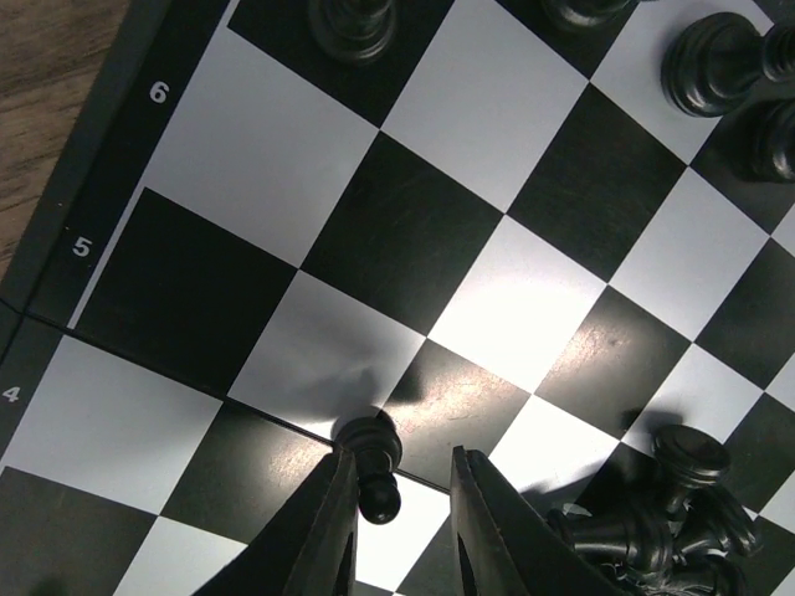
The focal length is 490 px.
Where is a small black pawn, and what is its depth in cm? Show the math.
Pixel: (354, 30)
Endpoints: (312, 32), (394, 32)
Apparent size = 394 - 312 = 82 px
Actual size ≈ 1.4 cm
Depth = focal length · actual size / apparent size = 490 · 1.4 / 82 = 8.4 cm
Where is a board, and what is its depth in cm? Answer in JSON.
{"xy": [470, 235], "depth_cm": 10.4}
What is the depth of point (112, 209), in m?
0.088
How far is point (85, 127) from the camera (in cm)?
8.4
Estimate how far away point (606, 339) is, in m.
0.118
